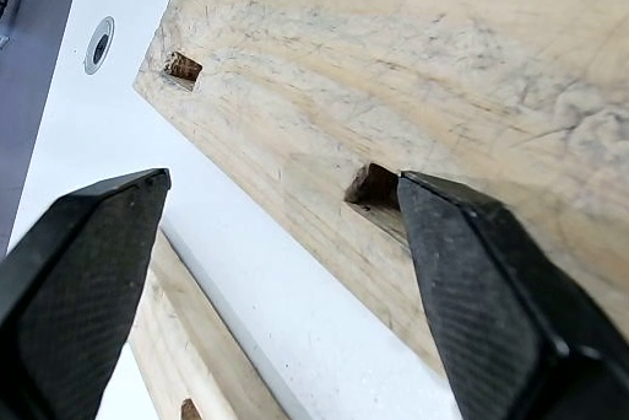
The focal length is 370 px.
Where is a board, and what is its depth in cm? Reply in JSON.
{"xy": [209, 392], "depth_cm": 12.6}
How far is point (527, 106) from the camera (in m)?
0.082
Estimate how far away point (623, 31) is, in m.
0.072
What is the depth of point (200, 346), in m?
0.137
